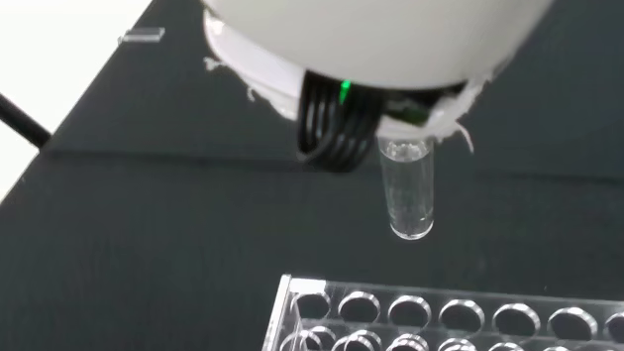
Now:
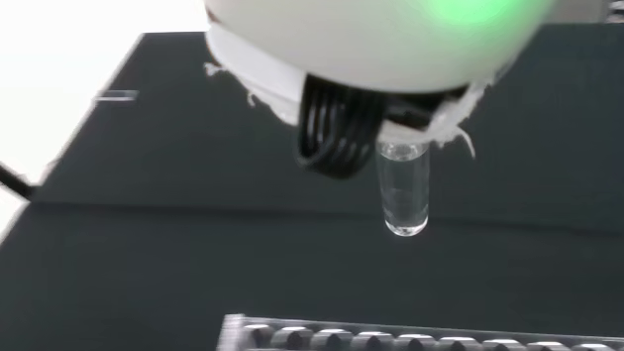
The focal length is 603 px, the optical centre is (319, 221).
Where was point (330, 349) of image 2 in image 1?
[392, 324]
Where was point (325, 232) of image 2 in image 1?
[380, 189]
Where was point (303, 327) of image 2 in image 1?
[362, 296]
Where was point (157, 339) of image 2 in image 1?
[186, 305]
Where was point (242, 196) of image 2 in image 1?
[282, 147]
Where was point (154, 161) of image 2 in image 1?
[182, 106]
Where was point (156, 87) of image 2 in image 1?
[185, 27]
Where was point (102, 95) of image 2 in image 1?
[129, 34]
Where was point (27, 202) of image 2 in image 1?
[39, 148]
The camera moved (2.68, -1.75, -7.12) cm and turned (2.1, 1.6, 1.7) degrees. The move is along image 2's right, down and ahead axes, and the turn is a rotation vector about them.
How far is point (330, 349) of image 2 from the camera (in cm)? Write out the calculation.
Match in image 1: (392, 324)
Lens distortion: small
With the camera's turn undone = (392, 324) rotated by (-2.1, -1.6, -1.7) degrees = (379, 345)
Disparity in x = 379 - 330 = 49 px
Pixels from centre = 379 - 319 = 60 px
Depth = (focal length * move right - pixels from centre * move ahead) / disparity = (603 * 2.68 - 60 * (-7.12)) / 49 = (1616.04 - (-427.2)) / 49 = 2043.24 / 49 = 41.7 cm
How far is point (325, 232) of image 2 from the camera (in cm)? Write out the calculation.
Match in image 1: (380, 189)
Lens distortion: small
With the camera's turn undone = (380, 189) rotated by (-2.1, -1.6, -1.7) degrees = (362, 210)
Disparity in x = 362 - 325 = 37 px
Pixels from centre = 362 - 319 = 43 px
Depth = (focal length * move right - pixels from centre * move ahead) / disparity = (603 * 2.68 - 43 * (-7.12)) / 37 = (1616.04 - (-306.16)) / 37 = 1922.2 / 37 = 52.0 cm
